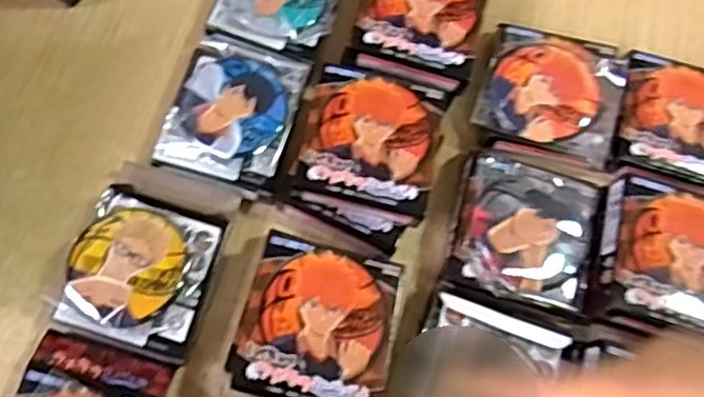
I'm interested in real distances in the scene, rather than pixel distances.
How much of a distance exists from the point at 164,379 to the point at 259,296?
60 mm

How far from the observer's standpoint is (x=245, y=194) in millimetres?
365

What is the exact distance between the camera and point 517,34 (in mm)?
403

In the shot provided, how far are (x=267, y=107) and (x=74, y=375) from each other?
0.511ft

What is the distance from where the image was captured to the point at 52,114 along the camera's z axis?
0.378 m

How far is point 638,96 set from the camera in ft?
1.316

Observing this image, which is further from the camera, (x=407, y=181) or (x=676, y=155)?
(x=676, y=155)

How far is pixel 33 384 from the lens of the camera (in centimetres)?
31.5

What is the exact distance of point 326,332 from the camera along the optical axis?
1.047 ft

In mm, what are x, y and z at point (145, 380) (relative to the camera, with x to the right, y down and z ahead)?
(-95, 82, 326)

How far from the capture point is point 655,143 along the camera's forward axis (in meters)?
0.392

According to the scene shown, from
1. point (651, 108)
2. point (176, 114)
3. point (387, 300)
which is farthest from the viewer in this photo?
point (651, 108)

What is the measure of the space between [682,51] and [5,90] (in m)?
0.399

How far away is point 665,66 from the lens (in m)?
0.406

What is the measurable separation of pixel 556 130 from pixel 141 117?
223 millimetres

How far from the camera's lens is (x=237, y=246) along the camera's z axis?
369 mm

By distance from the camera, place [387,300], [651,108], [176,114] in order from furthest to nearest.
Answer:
[651,108]
[176,114]
[387,300]

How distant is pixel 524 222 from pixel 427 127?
65 millimetres

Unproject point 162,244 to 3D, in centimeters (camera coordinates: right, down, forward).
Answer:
(-9.0, 2.1, 33.2)

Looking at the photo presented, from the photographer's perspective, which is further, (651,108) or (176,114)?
(651,108)

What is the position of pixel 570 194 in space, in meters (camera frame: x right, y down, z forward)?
(0.109, -0.004, 0.372)

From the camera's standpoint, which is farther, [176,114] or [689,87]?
[689,87]

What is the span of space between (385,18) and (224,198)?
12.8cm
